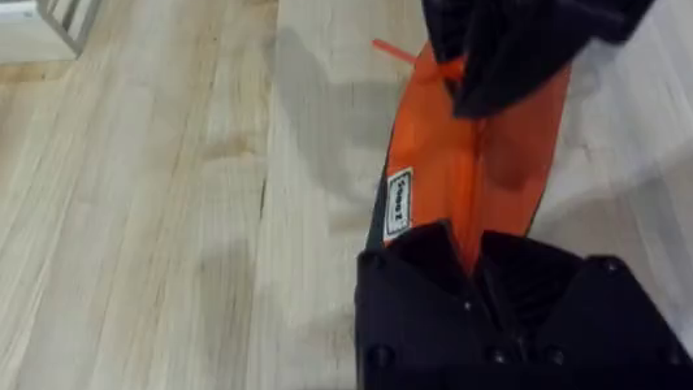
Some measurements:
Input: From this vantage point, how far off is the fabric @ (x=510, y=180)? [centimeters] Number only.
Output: 21.4
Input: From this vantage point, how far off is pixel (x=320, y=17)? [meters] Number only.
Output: 0.383
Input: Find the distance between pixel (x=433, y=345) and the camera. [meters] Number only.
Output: 0.124
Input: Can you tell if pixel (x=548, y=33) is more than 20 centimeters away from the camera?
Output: nope
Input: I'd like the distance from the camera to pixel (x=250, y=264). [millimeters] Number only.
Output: 292
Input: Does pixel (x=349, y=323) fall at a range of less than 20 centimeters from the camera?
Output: nope
